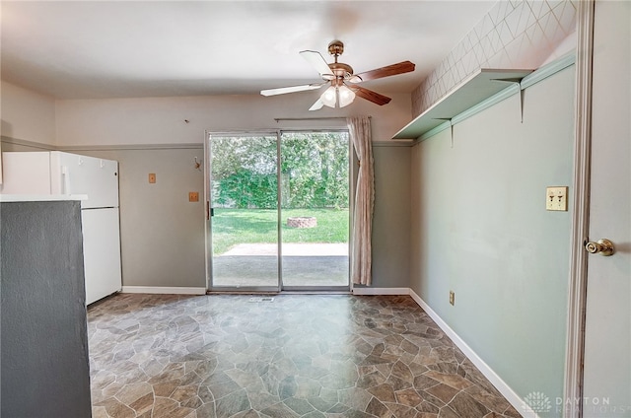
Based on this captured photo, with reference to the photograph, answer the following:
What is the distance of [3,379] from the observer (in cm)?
74

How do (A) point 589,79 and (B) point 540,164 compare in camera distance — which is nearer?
(A) point 589,79

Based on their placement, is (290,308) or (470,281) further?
(290,308)

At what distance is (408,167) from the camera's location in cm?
338

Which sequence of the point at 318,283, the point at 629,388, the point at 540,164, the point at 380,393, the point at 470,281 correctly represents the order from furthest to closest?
the point at 318,283 > the point at 470,281 > the point at 380,393 > the point at 540,164 > the point at 629,388

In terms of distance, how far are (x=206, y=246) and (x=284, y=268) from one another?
1081 millimetres

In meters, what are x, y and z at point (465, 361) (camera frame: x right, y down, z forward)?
(1.18, 1.20, 2.05)

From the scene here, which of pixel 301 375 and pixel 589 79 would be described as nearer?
pixel 589 79

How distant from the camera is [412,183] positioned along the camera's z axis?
3.35 metres

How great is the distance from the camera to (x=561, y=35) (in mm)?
1362

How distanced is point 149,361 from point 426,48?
3516mm

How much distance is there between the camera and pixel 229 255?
366 cm

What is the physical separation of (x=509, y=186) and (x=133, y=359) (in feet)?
10.0

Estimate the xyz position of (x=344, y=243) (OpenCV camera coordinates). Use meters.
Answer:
(0.40, 0.48, 3.57)

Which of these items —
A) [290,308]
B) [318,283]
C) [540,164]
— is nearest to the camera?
[540,164]

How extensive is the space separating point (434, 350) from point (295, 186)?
2.36 m

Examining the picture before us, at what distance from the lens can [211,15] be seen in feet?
6.12

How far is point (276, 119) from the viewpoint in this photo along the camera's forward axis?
3375 millimetres

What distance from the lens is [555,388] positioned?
4.47 feet

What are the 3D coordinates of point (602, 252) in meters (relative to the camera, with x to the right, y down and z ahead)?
(1.11, 0.17, 1.01)

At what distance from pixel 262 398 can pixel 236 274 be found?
6.99 ft

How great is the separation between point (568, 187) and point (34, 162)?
4.26 meters

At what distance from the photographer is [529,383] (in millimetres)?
1511
